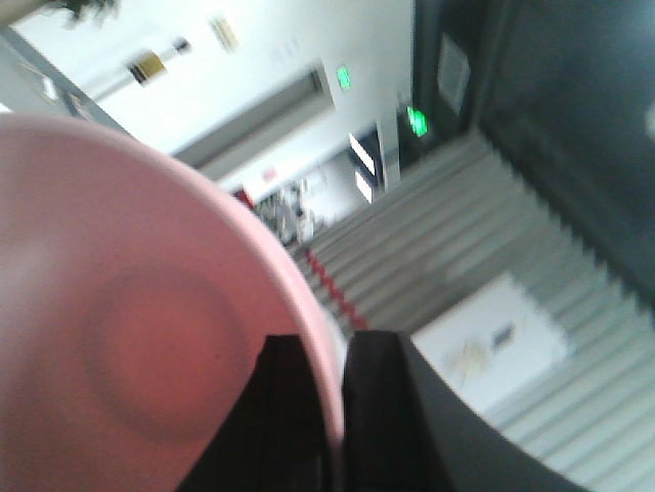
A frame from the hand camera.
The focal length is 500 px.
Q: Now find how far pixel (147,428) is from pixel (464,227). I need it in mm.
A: 3924 mm.
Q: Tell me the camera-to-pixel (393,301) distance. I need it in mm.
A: 3825 mm.
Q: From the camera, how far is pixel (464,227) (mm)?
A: 3899 mm.
